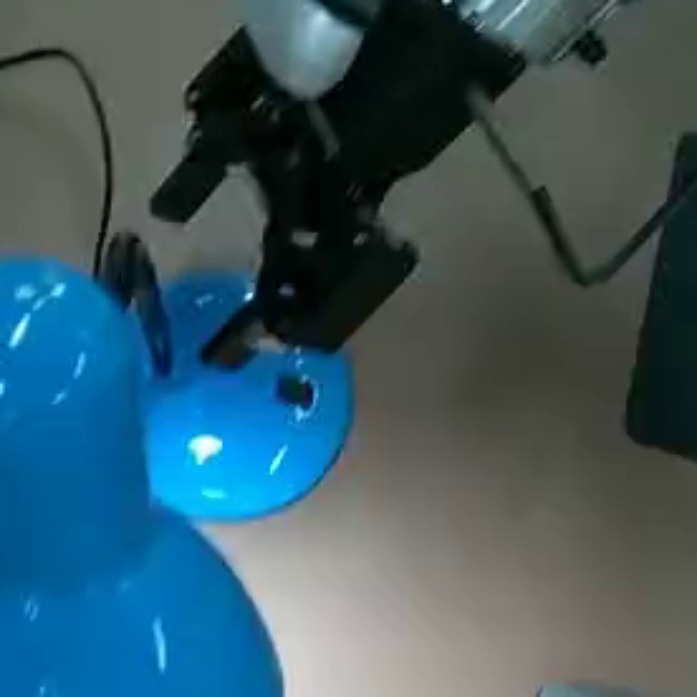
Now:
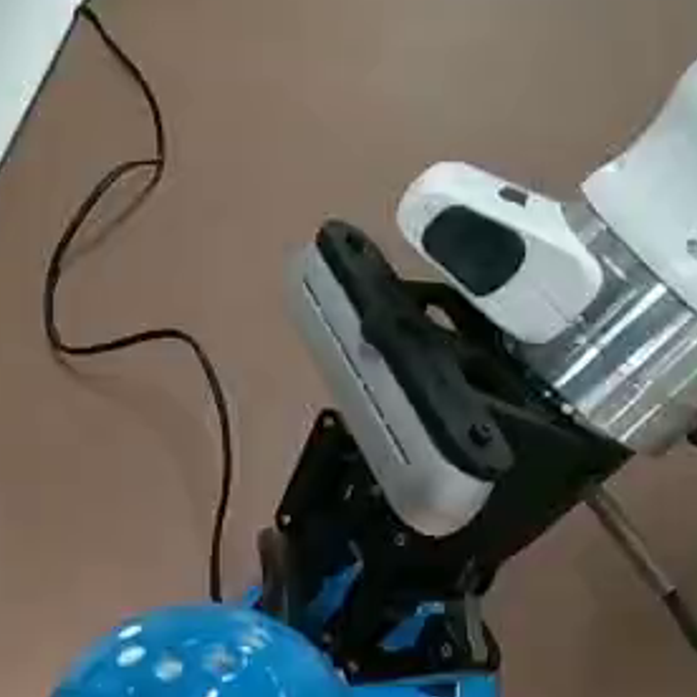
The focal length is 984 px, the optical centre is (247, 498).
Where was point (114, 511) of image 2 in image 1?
[5, 231]
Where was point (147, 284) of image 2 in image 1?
out of view
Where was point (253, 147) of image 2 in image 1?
out of view
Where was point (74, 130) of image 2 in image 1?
out of view
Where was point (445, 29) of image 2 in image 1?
out of view
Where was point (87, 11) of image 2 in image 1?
out of view
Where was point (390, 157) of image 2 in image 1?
out of view
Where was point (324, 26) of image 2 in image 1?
out of view
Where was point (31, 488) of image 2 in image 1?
out of view
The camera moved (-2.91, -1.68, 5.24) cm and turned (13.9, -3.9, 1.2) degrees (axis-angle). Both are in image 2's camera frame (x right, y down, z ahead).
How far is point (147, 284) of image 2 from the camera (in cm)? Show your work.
Match in image 1: out of view, so can't triangulate
Depth by eye ≈ 60.2 cm
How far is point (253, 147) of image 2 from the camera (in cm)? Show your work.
Match in image 1: out of view, so can't triangulate
Depth by eye ≈ 65.3 cm
